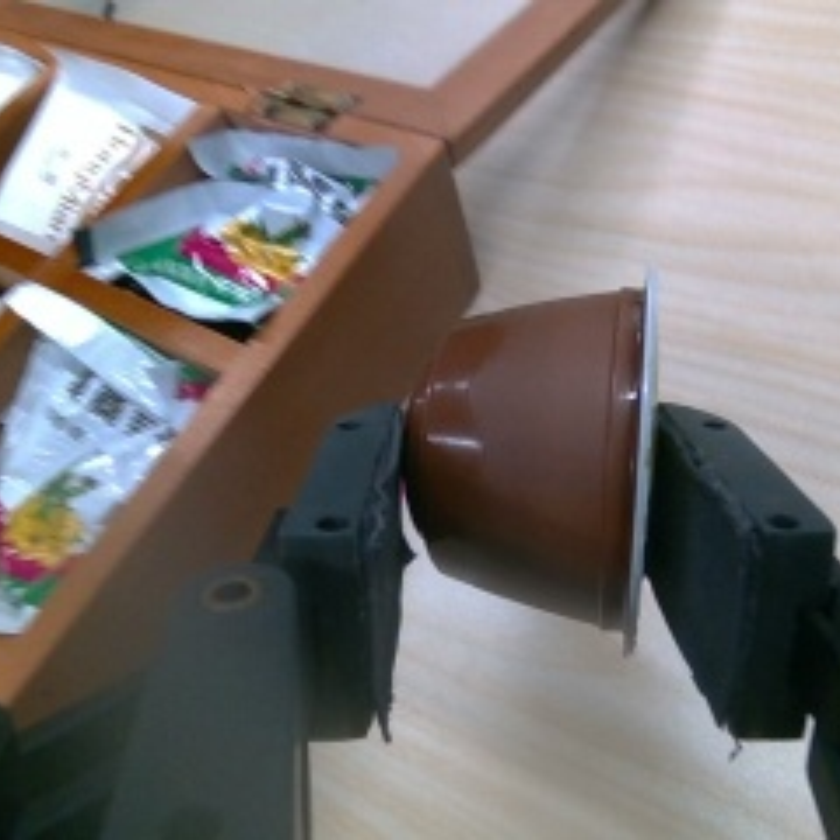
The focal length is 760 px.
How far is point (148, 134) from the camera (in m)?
0.204
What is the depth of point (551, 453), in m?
0.089
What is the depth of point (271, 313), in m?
0.157
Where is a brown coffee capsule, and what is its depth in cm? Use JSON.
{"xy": [530, 460], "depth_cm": 9.0}
